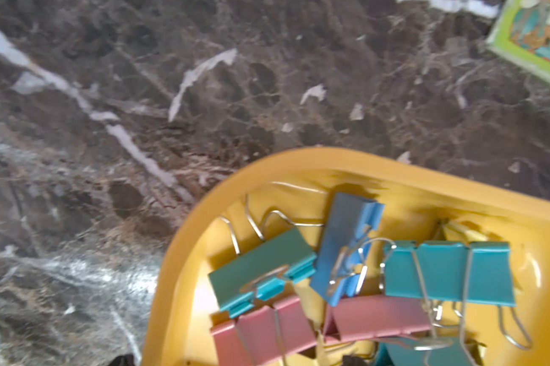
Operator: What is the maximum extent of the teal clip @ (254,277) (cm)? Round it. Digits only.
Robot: 5
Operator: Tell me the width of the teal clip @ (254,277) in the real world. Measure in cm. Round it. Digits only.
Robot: 2
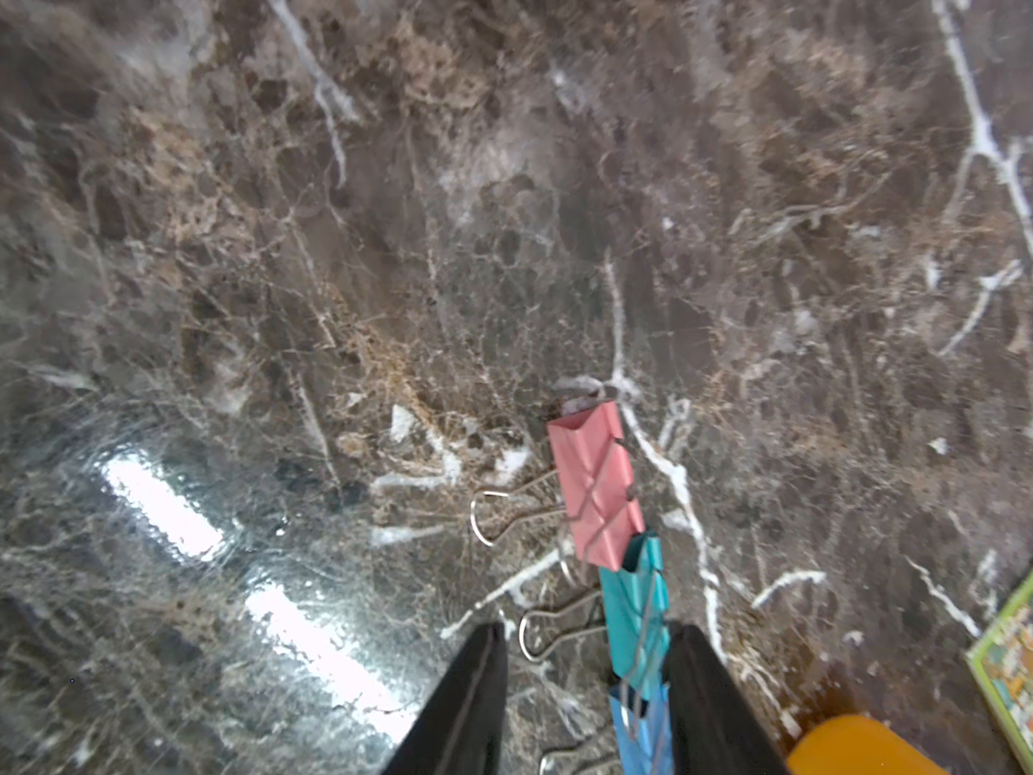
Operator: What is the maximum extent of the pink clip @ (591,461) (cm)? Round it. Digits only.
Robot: 5
